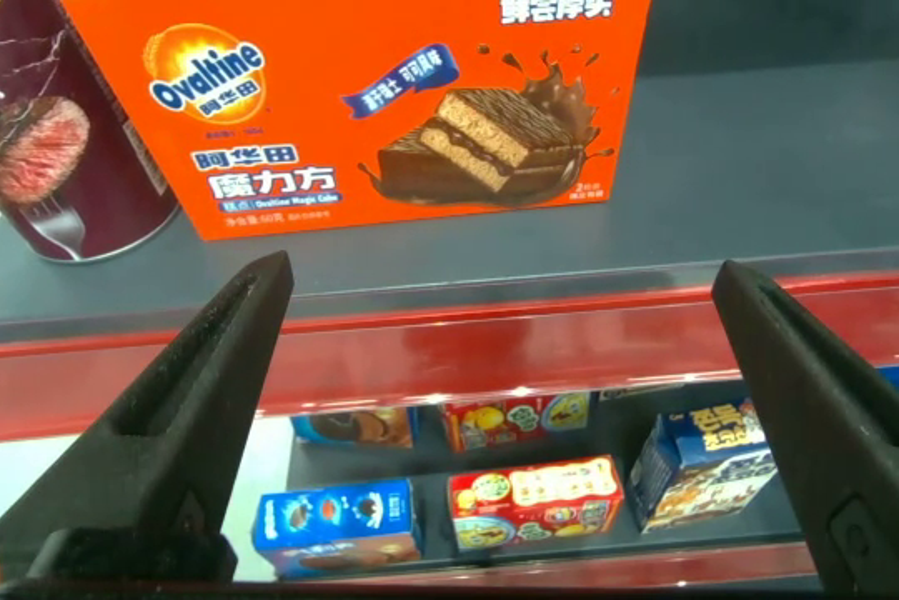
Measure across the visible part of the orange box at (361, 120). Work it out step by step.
Physical size ≈ 16.8 cm
Endpoints: (132, 120), (625, 120)
Apparent size = 625 − 132 = 493 px
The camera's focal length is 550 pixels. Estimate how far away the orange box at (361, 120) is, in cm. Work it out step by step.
Depth = focal length × physical size / apparent size = 550 × 16.8 / 493 = 18.7 cm
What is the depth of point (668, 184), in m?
0.230
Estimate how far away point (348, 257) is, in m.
0.212
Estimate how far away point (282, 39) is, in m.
0.162
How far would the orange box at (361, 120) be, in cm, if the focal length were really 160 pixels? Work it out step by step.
Depth = focal length × physical size / apparent size = 160 × 16.8 / 493 = 5.5 cm
